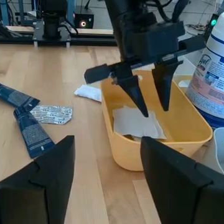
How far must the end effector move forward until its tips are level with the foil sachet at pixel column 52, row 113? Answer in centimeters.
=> 28.3 cm
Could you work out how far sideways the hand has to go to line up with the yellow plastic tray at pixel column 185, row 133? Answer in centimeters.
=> 14.5 cm to the right
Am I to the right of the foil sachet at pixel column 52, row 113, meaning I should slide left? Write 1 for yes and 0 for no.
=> 1
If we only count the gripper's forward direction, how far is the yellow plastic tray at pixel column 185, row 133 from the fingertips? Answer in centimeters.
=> 20.4 cm
